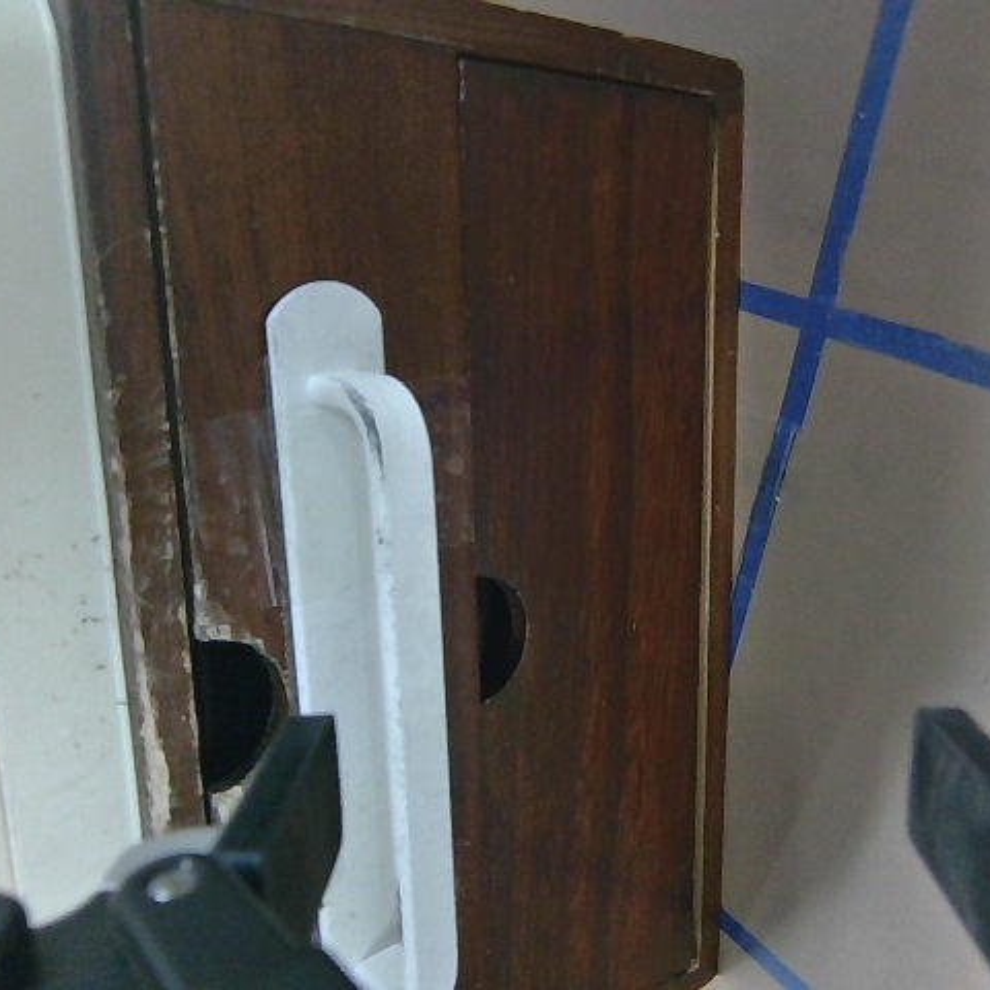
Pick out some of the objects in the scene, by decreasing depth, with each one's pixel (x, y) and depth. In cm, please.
- blue tape: [811, 316]; 30.7 cm
- brown wooden cabinet: [539, 213]; 26.7 cm
- white plastic handle: [357, 504]; 23.5 cm

